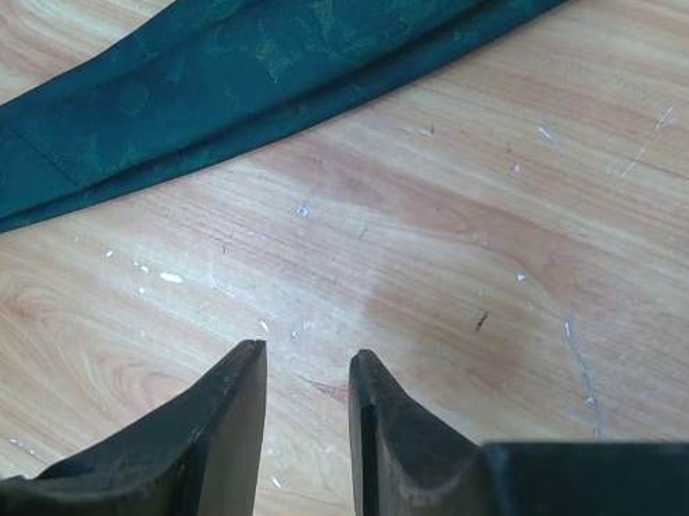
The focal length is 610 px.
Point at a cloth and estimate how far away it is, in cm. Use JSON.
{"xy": [311, 27], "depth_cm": 16.7}
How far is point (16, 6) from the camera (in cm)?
21.6
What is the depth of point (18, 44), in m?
0.218
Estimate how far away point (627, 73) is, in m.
0.158
